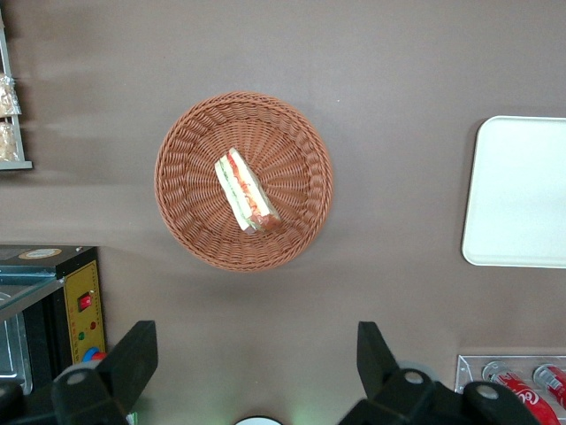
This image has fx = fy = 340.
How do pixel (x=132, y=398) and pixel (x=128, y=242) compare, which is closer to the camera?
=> pixel (x=132, y=398)
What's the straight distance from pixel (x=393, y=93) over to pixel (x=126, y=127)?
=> about 46.7 centimeters
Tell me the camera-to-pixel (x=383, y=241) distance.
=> about 63.0 centimeters
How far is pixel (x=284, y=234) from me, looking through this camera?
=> about 60.8 centimeters
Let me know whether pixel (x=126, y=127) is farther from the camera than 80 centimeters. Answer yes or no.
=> no
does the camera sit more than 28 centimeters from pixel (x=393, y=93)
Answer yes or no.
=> yes
